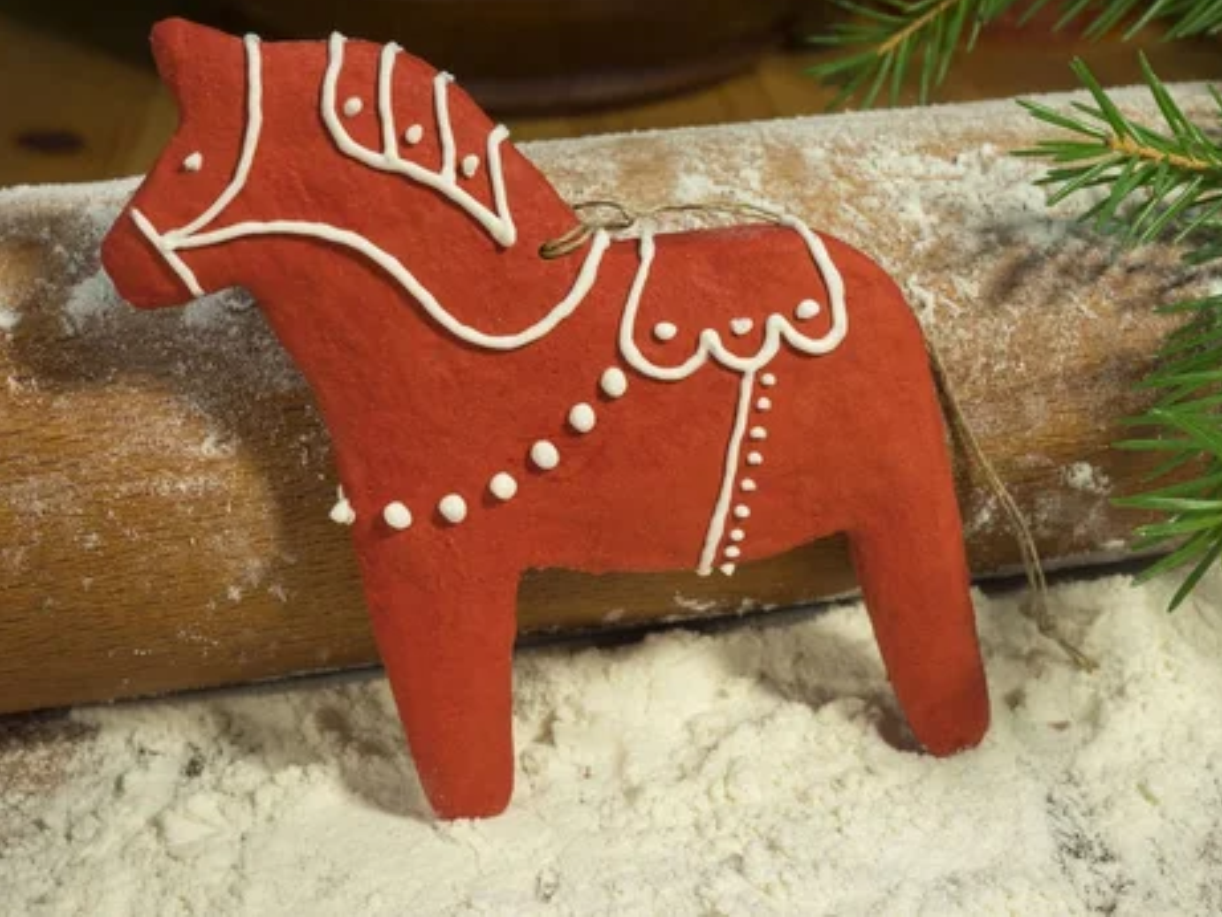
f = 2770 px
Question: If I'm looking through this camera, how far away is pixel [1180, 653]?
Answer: 362 millimetres

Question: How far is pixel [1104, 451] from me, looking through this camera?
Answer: 357 millimetres

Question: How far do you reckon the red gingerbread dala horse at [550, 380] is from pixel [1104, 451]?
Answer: 79 millimetres

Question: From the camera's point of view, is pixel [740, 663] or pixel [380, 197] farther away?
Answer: Pixel [740, 663]

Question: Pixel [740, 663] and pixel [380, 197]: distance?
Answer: 89 millimetres

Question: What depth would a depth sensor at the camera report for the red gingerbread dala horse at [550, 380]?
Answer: 321 millimetres

